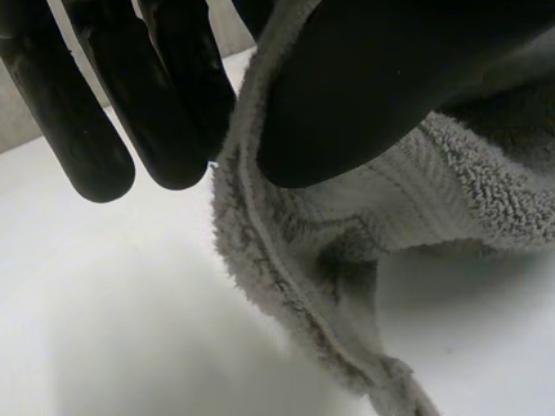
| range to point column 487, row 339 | 23 centimetres |
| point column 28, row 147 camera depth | 61 centimetres |
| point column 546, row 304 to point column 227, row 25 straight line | 58 centimetres |
